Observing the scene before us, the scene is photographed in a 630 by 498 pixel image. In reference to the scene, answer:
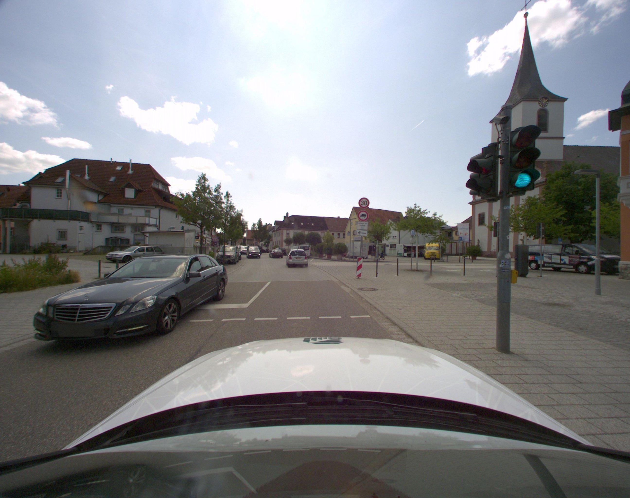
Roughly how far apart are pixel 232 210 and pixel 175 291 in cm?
1913

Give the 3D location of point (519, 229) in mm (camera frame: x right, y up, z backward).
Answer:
(14658, 1331, -17262)

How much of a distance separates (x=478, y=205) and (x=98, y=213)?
6441 centimetres

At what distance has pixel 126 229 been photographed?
31595 mm

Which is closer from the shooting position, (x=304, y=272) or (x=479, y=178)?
(x=479, y=178)

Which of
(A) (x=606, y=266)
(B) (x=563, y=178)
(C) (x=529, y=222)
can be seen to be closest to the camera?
(A) (x=606, y=266)

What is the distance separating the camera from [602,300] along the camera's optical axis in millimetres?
6884

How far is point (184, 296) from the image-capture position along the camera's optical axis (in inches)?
194

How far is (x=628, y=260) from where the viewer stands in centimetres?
1203

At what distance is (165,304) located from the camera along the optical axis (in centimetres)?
436

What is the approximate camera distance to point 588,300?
695 centimetres

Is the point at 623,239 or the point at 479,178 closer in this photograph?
the point at 479,178

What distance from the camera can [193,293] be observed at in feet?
17.3

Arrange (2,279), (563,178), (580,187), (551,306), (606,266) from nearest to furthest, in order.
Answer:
(551,306) < (2,279) < (606,266) < (580,187) < (563,178)

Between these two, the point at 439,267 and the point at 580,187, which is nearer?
the point at 439,267

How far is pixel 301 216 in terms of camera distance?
74948mm

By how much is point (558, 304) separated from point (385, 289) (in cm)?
465

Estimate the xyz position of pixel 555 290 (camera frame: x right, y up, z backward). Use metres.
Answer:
(8.67, -1.54, -8.66)

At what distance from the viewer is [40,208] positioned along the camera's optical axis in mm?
29435

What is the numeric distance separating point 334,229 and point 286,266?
5396cm

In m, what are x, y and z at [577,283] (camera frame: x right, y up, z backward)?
(11.37, -1.57, -10.37)

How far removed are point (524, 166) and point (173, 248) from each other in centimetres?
2658

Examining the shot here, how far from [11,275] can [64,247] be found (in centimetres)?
2577
